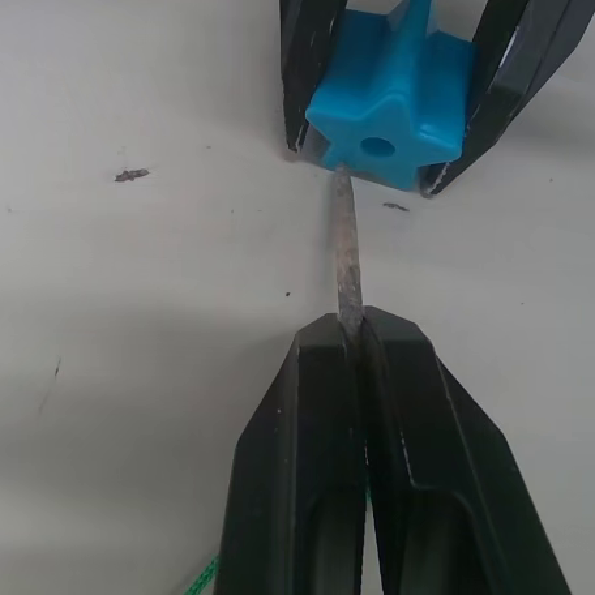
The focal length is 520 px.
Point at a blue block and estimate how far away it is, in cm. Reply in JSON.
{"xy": [388, 106], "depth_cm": 9.6}
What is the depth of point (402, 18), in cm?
10.3
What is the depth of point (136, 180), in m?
0.12
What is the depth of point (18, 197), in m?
0.11
